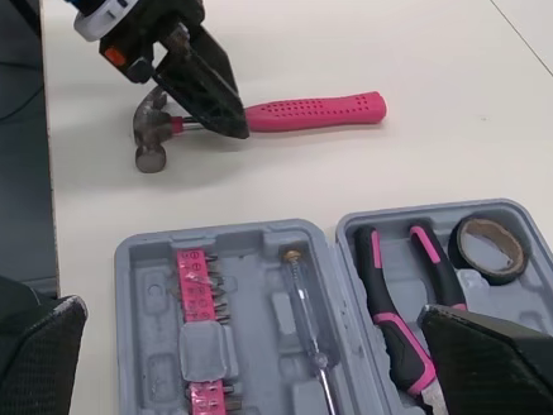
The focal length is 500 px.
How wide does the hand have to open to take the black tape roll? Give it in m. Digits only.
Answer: 0.045
